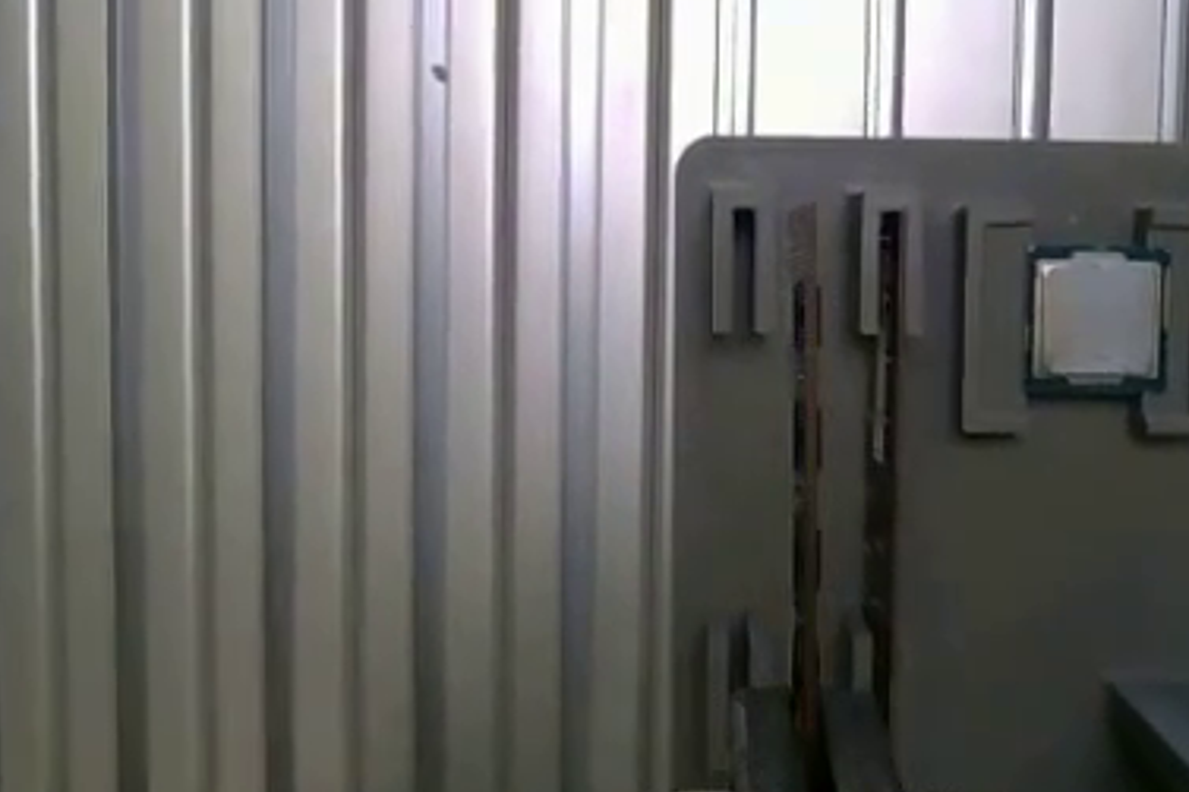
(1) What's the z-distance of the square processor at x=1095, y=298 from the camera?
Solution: 31.2 cm
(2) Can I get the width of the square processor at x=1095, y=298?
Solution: 3.5 cm
